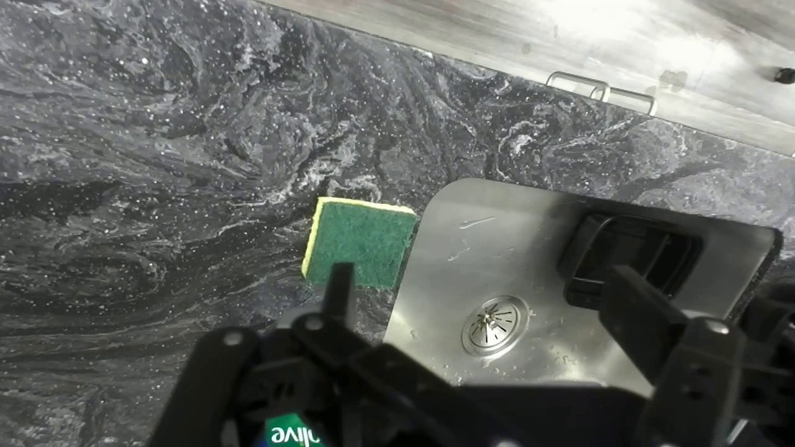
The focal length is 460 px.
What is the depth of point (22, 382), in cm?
34.6
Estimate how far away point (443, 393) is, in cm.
8.5
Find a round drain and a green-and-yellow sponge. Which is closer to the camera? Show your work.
Round drain: pixel (495, 325), depth ~ 71.7 cm
Green-and-yellow sponge: pixel (363, 230), depth ~ 36.5 cm
Depths: 36.5 < 71.7
Closer: green-and-yellow sponge
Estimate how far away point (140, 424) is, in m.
0.398
